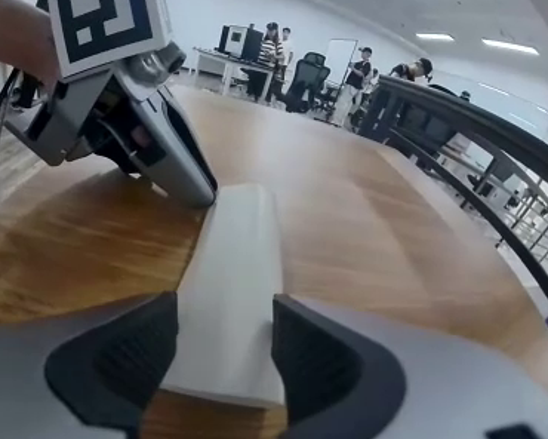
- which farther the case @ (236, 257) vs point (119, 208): point (119, 208)
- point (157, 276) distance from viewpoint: 13.7 centimeters
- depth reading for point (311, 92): 289.6 centimeters
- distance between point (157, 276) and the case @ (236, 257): 5.9 centimeters
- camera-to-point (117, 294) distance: 11.6 centimeters
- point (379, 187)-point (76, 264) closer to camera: point (76, 264)
